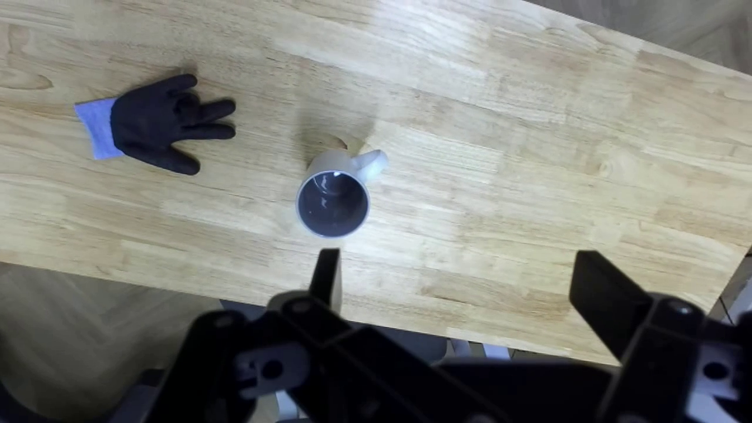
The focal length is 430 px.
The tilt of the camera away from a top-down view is 22°.
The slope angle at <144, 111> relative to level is 3°.
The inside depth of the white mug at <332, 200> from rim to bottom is 12.1 centimeters.
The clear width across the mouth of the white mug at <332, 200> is 7.7 centimeters.
